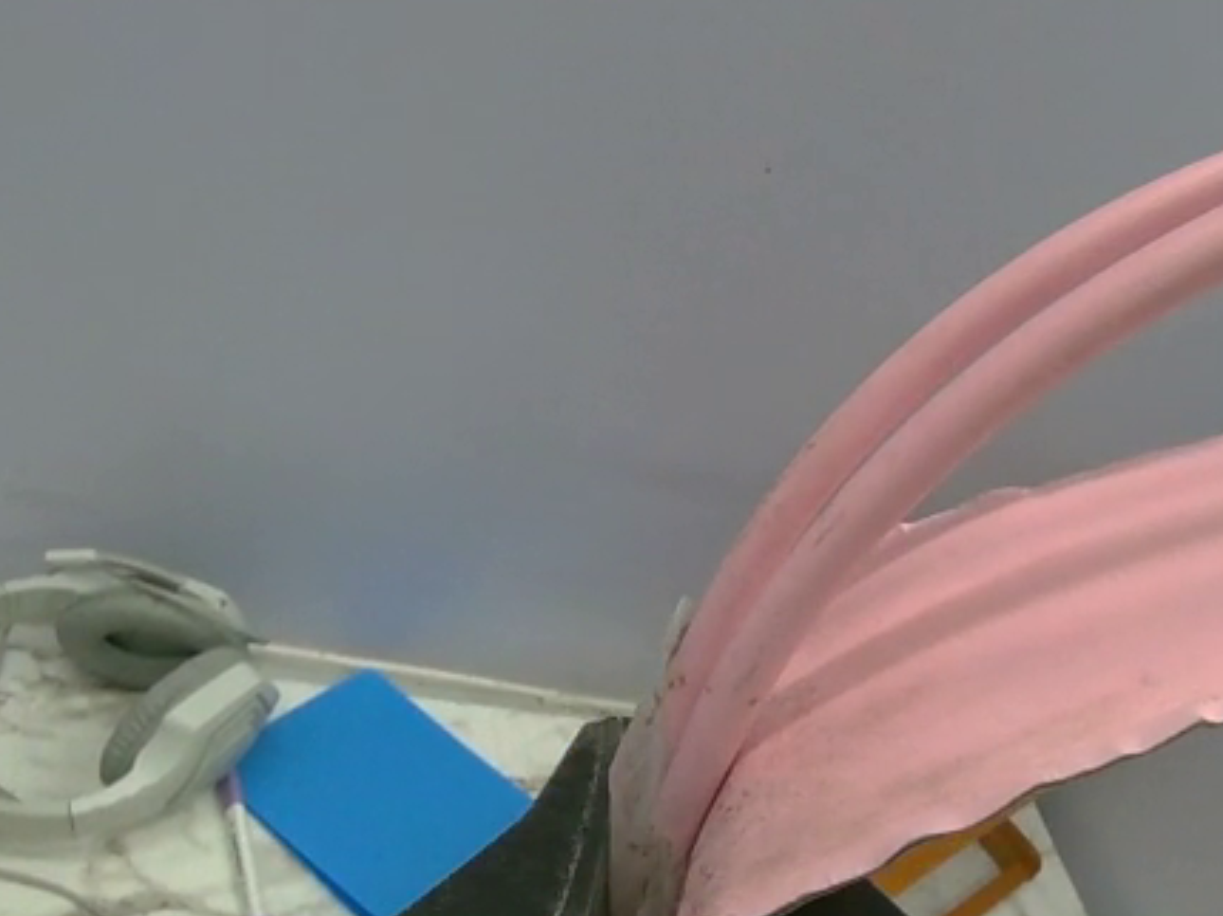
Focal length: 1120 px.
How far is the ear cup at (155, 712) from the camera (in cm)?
65.9
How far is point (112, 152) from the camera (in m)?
0.574
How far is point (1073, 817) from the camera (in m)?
1.193
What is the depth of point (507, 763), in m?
0.899
